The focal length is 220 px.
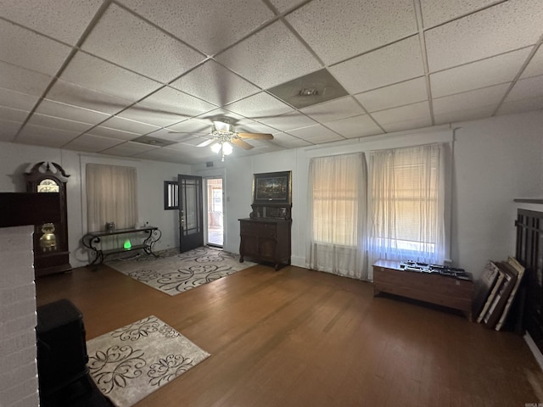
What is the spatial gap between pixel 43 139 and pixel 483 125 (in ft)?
22.0

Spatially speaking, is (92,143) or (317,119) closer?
(317,119)

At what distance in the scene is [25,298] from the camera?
0.73m

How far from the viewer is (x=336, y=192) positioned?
4184mm

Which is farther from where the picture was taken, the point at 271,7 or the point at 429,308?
the point at 429,308

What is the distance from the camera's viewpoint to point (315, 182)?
446 cm

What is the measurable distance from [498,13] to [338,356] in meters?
2.72

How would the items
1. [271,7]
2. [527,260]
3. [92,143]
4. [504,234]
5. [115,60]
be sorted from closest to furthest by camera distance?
[271,7] → [115,60] → [527,260] → [504,234] → [92,143]

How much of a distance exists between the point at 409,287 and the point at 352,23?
3.12 meters

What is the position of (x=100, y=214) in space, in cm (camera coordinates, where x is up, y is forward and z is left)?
(-24, 508, 387)

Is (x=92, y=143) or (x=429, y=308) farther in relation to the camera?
(x=92, y=143)

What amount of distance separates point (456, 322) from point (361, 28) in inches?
128

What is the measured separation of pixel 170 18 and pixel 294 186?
3.76 m

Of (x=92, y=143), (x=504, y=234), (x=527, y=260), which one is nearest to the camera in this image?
(x=527, y=260)

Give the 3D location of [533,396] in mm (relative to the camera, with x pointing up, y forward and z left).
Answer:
(-1440, 1675, -1952)

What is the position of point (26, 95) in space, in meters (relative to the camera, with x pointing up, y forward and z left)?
(1.04, 2.16, 2.35)

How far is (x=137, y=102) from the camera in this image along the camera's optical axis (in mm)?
2346

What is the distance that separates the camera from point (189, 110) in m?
2.56

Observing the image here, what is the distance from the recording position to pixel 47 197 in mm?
735

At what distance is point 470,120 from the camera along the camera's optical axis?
3.03m

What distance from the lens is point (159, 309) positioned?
294 centimetres

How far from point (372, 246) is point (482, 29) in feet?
9.96

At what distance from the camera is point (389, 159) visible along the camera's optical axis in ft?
11.8
